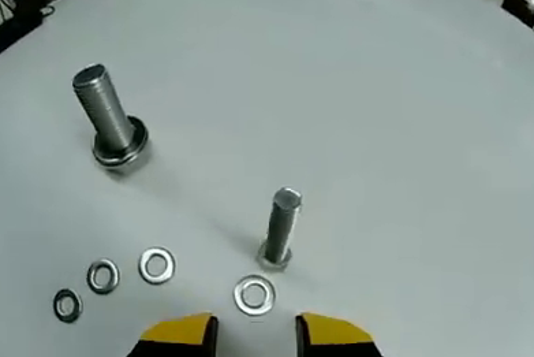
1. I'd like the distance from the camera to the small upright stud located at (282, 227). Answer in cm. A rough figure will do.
10 centimetres
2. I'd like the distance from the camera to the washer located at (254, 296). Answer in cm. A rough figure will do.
13 centimetres
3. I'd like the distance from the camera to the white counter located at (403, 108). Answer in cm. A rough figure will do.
20 centimetres
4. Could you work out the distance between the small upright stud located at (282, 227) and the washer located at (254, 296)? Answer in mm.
49 millimetres
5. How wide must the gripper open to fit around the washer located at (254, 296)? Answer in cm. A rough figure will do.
2 centimetres
